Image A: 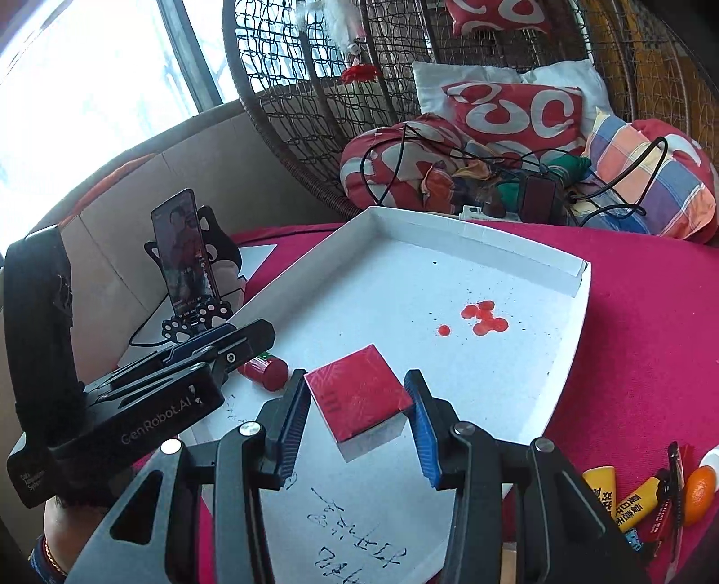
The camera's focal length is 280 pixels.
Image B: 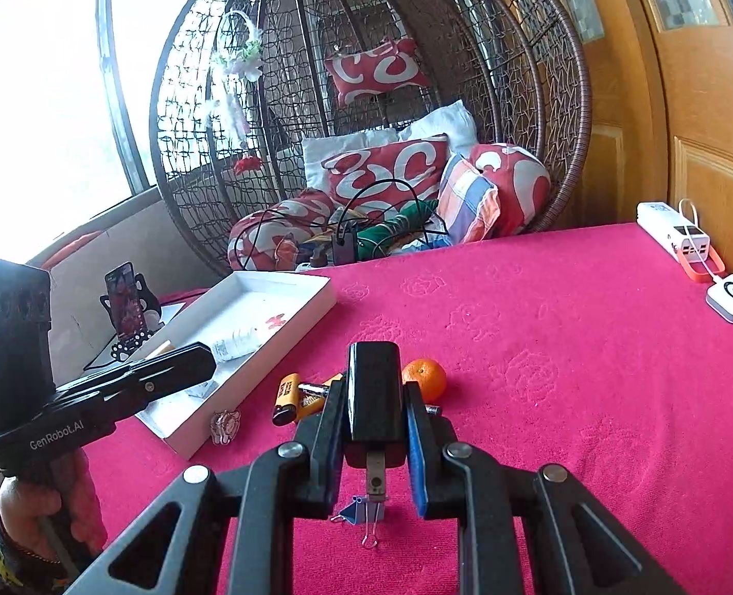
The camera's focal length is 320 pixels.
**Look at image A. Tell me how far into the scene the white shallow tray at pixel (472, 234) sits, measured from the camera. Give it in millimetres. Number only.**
242

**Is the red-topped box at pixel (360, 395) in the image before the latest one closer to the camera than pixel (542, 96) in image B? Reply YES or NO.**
YES

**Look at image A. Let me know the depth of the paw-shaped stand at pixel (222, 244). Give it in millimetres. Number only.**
318

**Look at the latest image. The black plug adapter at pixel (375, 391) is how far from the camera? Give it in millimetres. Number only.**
105

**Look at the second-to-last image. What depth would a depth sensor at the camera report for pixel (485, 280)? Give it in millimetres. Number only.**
235

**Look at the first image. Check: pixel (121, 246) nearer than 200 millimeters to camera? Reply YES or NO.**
NO

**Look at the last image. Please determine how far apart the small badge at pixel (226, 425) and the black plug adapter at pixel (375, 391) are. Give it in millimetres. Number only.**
244

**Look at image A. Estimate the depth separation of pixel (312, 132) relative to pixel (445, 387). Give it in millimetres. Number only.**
276

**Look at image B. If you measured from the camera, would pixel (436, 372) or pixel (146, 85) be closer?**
pixel (436, 372)

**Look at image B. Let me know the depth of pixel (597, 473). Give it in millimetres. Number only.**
150

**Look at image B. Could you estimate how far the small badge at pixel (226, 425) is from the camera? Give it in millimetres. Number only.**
278

